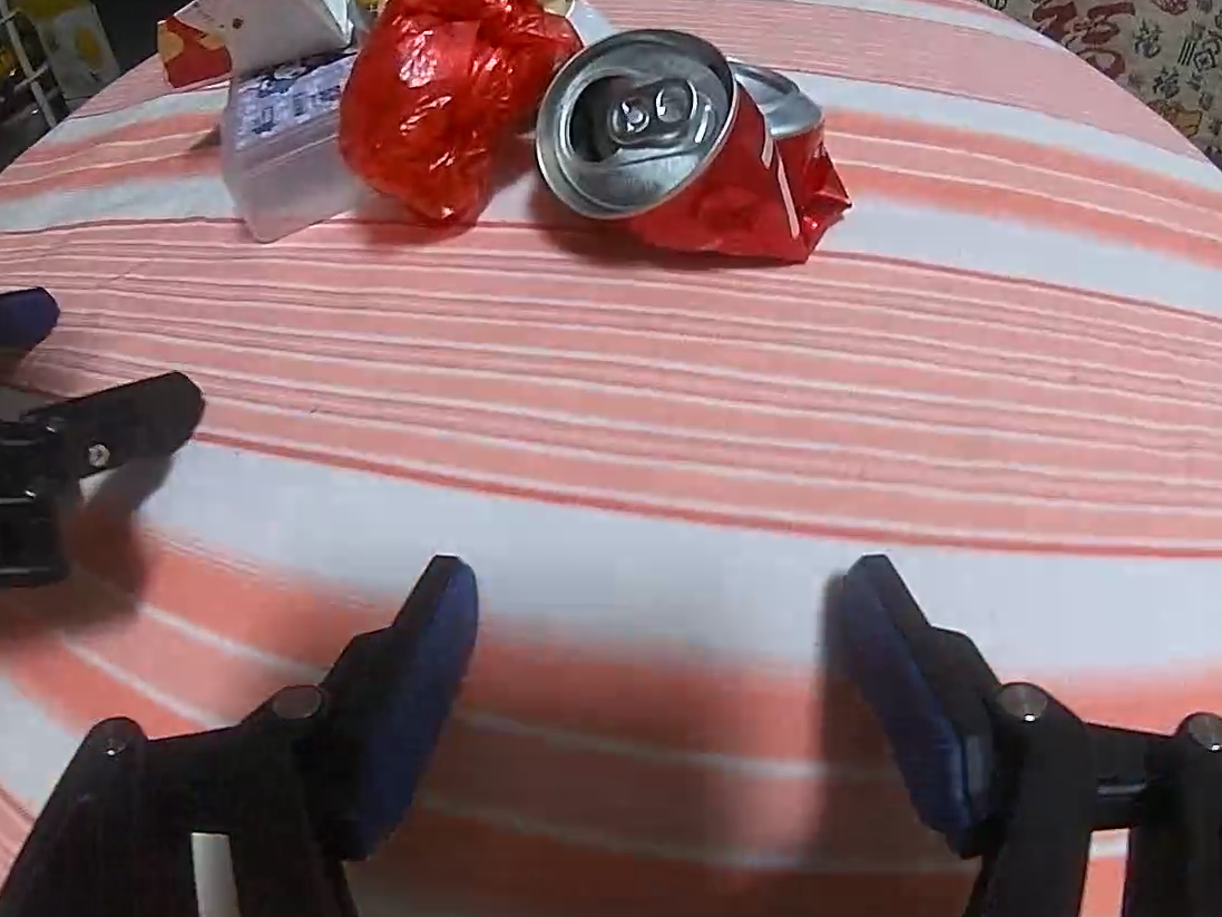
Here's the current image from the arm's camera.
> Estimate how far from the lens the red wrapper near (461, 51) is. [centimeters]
~15.1 cm
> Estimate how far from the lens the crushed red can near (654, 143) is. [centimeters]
~15.5 cm
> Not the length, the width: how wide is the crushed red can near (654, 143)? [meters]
~0.060 m
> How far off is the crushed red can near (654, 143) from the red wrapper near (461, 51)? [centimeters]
~5.4 cm
